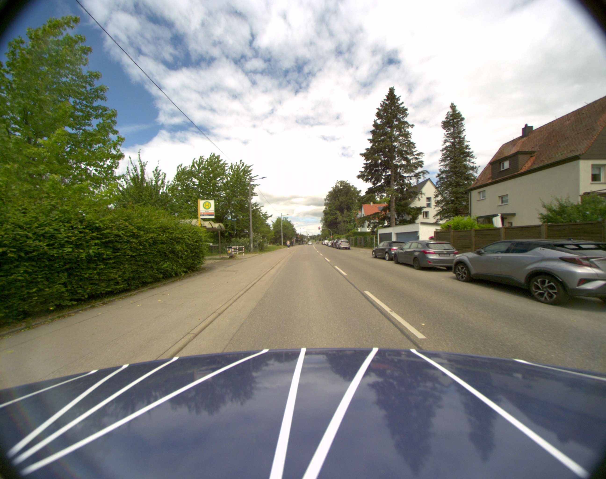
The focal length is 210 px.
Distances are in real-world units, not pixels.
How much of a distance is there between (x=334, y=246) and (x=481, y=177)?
85.7ft

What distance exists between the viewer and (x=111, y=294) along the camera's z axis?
5.30m

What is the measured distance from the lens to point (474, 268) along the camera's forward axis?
699cm

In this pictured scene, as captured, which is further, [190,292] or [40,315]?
[190,292]

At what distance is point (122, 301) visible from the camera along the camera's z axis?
562 centimetres

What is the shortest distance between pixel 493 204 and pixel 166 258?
27114 mm

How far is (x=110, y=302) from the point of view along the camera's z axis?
5.74m

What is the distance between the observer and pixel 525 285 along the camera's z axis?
5.47 meters

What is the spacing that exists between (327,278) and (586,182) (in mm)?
19473

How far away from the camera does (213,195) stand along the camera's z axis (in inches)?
949

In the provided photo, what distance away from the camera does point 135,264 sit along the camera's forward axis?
6198mm

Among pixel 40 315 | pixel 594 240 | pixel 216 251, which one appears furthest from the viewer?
pixel 216 251

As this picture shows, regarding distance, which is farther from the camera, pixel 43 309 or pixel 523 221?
pixel 523 221

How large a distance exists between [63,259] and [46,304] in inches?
35.8

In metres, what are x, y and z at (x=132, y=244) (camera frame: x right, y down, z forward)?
(-4.95, 0.08, 6.12)

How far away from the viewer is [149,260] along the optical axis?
6817 mm

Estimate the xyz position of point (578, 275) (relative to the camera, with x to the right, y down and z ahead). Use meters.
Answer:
(5.80, 0.71, 4.51)

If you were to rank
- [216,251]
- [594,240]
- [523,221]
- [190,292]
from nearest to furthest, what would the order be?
[190,292]
[594,240]
[523,221]
[216,251]

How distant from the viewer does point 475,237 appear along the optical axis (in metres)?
12.6

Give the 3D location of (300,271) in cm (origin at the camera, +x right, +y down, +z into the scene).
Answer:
(-18, 155, 1122)

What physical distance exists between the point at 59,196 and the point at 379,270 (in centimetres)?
1228

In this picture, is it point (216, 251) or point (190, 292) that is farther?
point (216, 251)

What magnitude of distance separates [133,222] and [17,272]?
3550mm
